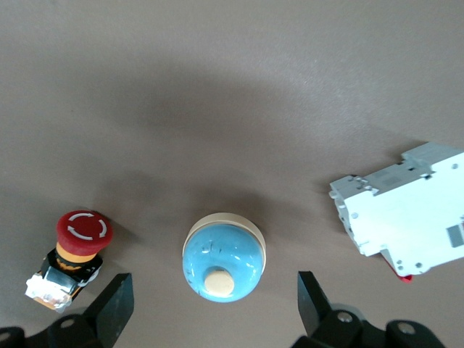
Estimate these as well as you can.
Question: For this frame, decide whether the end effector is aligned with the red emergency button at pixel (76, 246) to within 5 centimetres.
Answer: no

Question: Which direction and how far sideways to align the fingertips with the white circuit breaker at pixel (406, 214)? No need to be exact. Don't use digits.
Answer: right by eleven centimetres

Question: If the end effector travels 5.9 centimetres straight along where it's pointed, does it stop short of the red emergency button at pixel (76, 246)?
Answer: no

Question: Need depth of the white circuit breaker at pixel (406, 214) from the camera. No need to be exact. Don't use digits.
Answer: seventeen centimetres

